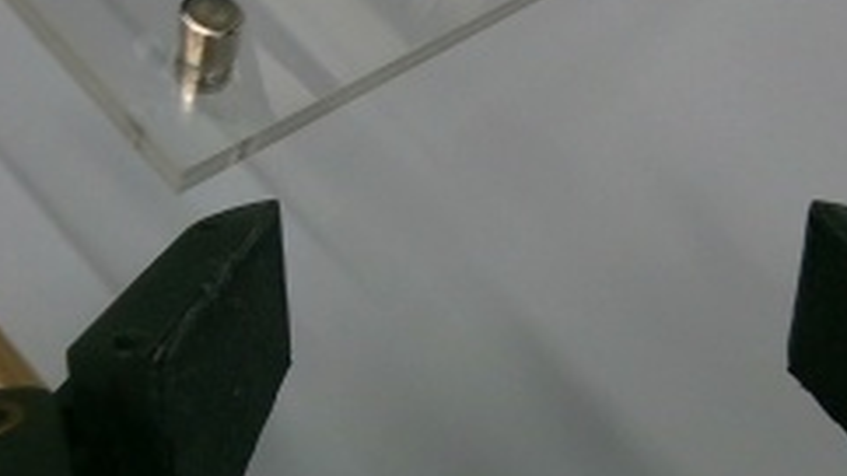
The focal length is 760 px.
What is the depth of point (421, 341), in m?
0.14
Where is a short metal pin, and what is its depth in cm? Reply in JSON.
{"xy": [208, 40], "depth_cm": 14.4}
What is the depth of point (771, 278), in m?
0.16
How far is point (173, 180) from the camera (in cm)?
13.8
